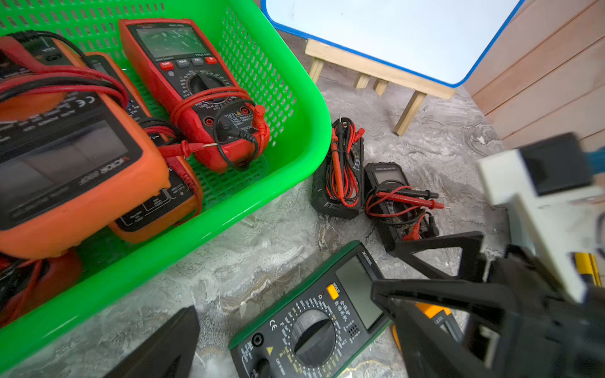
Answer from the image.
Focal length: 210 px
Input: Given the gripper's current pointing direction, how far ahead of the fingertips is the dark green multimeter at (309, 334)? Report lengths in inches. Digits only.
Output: 2.2
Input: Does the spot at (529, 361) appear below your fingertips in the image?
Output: yes
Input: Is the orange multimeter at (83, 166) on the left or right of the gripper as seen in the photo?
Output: left
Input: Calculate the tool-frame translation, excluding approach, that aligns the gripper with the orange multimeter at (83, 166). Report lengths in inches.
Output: 4.7 to the left, 1.9 up
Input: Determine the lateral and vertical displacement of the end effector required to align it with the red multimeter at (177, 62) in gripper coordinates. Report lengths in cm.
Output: 11.7 to the left, 10.2 up
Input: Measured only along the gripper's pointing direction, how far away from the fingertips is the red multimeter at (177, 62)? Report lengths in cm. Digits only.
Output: 17.8
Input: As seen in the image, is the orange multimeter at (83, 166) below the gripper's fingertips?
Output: no
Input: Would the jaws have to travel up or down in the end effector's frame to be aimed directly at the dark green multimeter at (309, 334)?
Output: down
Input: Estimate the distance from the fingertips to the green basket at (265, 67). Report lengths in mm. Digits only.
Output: 213
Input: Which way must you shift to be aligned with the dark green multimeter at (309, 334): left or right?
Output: right
